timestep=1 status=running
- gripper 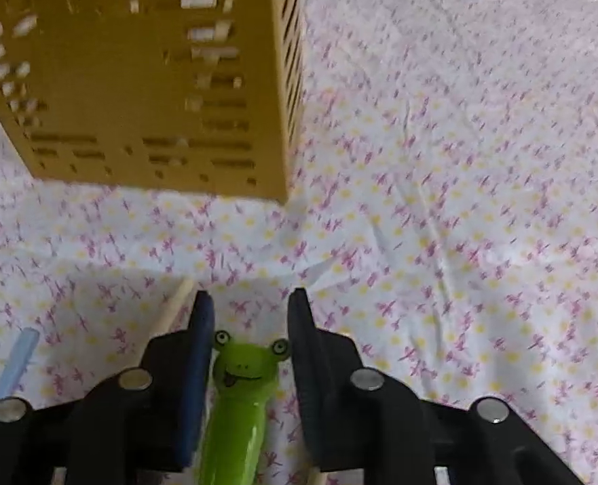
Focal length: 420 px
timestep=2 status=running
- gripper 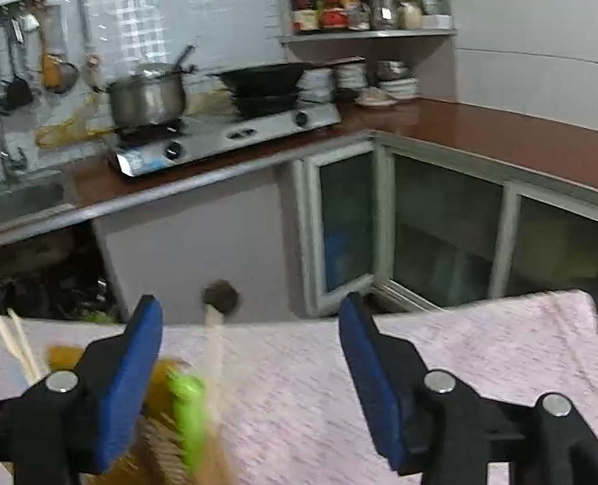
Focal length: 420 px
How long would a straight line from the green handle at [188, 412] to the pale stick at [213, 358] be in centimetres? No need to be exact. 25 centimeters
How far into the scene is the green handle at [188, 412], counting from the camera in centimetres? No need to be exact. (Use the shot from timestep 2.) 24 centimeters
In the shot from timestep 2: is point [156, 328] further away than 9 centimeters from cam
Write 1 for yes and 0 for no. 1
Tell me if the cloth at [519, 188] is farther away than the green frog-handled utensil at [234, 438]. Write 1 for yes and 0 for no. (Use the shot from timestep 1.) 1
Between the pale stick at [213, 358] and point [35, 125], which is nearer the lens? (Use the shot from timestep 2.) the pale stick at [213, 358]
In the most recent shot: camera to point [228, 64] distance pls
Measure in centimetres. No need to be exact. 158 centimeters
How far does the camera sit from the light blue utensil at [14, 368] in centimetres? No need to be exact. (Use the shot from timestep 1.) 14 centimeters
